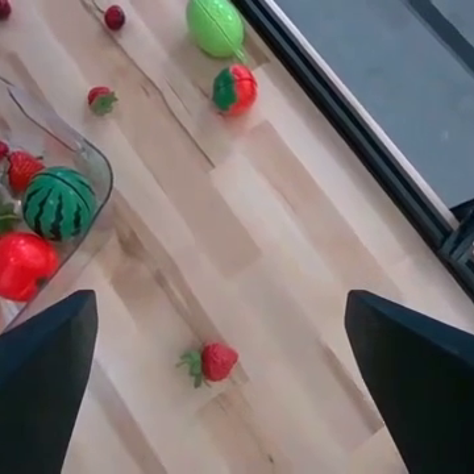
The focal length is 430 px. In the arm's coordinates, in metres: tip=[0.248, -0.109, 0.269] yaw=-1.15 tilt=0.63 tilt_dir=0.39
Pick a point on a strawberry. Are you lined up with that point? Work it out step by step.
Strawberry: at (211, 362)
Where the gripper would land if lowered straight down: (196, 342)
Error right in the picture ≈ 0.011 m
Error up in the picture ≈ -0.016 m
Picture right, in the arm's axes = (cos(yaw), sin(yaw)) = (cos(-1.15), sin(-1.15)) = (0.408, -0.913)
Picture up, in the arm's axes = (-sin(yaw), cos(yaw)) = (0.913, 0.408)
Move = error right * picture right + error up * picture up = 0.011 * (0.408, -0.913) + (-0.016) * (0.913, 0.408) = (-0.010, -0.017) m
New position = tip + move = (0.248, -0.109) + (-0.010, -0.017) = (0.238, -0.126) m
Distance to move = sqrt((-0.010)^2 + (-0.017)^2) = 0.01972 m
Lined up (within 0.02 m)? 0.01972 < 0.02, so yes
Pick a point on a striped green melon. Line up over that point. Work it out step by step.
Striped green melon: at (58, 202)
Where the gripper would land if lowered straight down: (196, 342)
Error right in the picture ≈ -0.112 m
Error up in the picture ≈ 0.106 m
Picture right, in the arm's axes = (cos(yaw), sin(yaw)) = (cos(-1.15), sin(-1.15)) = (0.408, -0.913)
Picture up, in the arm's axes = (-sin(yaw), cos(yaw)) = (0.913, 0.408)
Move = error right * picture right + error up * picture up = -0.112 * (0.408, -0.913) + 0.106 * (0.913, 0.408) = (0.051, 0.146) m
New position = tip + move = (0.248, -0.109) + (0.051, 0.146) = (0.299, 0.037) m
Distance to move = sqrt(0.051^2 + 0.146^2) = 0.155 m
Lined up before the move (within 0.02 m)? 0.155 >= 0.02, so no
